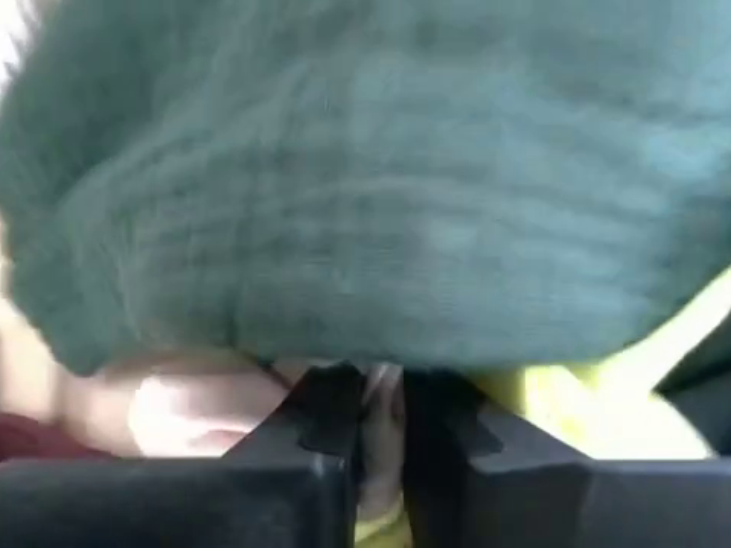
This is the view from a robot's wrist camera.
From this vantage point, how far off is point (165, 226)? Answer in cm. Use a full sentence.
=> The estimated depth of point (165, 226) from the camera is 8.0 centimetres.
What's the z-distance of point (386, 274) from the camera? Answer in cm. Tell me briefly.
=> The z-distance from the camera to point (386, 274) is 6.6 centimetres.
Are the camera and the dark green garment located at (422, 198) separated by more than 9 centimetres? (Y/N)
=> N
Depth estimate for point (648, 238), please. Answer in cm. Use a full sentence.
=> From where the picture was taken, point (648, 238) is about 7.6 centimetres away.
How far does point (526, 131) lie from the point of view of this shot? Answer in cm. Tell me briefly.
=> Judging by eye, point (526, 131) is 6.6 centimetres from the camera.
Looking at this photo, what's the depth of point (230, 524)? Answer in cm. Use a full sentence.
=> Seen from the camera, point (230, 524) lies at a depth of 3.4 centimetres.
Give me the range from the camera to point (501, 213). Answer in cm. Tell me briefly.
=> The depth at point (501, 213) is 6.7 centimetres.
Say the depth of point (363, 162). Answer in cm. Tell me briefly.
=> Measured from the camera, point (363, 162) is 6.5 centimetres away.
